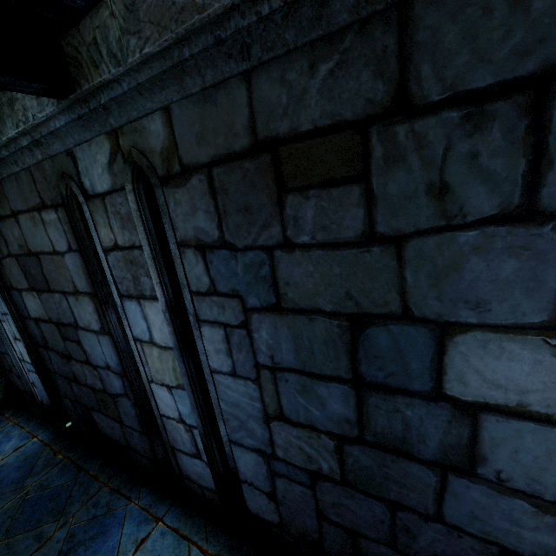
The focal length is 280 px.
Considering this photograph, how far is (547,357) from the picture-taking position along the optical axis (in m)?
1.17

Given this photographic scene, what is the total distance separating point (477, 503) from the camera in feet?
5.07

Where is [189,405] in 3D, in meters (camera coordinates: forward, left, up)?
(2.67, 0.85, -1.22)

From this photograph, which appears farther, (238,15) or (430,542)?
(430,542)

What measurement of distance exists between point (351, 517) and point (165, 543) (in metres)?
2.18

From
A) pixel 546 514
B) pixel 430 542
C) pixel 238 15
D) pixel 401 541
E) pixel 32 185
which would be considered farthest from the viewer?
pixel 32 185

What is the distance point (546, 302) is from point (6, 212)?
472 cm

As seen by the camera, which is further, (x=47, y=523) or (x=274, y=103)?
(x=47, y=523)

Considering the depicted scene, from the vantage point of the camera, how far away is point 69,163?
7.57ft

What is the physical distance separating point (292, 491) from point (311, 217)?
2.29 metres

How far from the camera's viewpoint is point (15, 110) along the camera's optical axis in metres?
2.16

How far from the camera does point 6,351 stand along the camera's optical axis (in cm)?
511

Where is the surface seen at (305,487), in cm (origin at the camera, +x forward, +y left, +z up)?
(224, -22, -169)

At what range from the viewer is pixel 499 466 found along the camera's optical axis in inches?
55.8

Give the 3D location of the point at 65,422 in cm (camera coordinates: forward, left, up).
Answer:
(468, 358, -243)

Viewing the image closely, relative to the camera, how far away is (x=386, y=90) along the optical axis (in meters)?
1.13

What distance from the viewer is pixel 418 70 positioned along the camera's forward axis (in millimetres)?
1060

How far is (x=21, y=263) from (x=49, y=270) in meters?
0.71

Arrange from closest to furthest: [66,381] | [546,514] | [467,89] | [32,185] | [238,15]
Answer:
[467,89] → [238,15] → [546,514] → [32,185] → [66,381]

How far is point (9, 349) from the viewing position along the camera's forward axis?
16.3 ft

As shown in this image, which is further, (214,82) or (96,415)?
(96,415)

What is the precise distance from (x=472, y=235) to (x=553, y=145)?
371 mm

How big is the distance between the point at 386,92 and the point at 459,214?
0.58 meters
